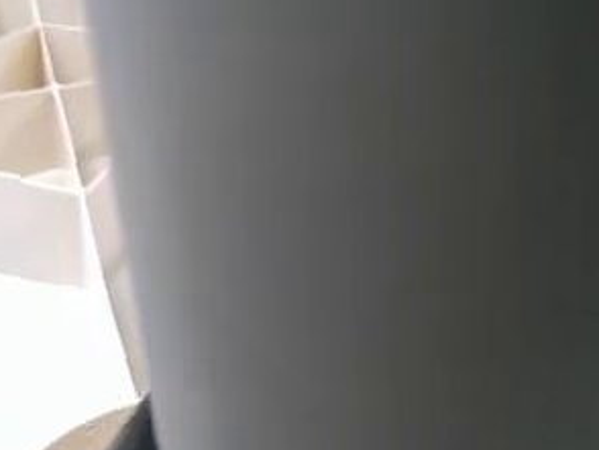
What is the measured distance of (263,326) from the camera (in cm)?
5.5

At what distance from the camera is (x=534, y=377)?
50 millimetres

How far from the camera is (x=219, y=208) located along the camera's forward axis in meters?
0.055

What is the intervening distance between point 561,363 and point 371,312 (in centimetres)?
1.2

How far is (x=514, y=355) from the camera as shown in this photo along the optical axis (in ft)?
0.163

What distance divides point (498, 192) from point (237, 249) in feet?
0.059

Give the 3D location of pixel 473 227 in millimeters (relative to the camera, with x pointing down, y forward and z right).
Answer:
(0, 47, 10)

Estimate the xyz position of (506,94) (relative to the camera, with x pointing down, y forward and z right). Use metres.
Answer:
(-0.007, 0.044, 0.011)

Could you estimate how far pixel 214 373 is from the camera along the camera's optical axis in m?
0.059

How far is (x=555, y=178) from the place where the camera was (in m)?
0.045

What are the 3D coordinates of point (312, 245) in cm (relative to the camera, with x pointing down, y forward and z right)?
(0.1, 5.1, 0.1)

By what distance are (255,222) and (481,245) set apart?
0.015m

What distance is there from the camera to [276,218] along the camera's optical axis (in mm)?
52

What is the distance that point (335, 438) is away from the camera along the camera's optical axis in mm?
55

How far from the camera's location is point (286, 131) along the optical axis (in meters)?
0.050
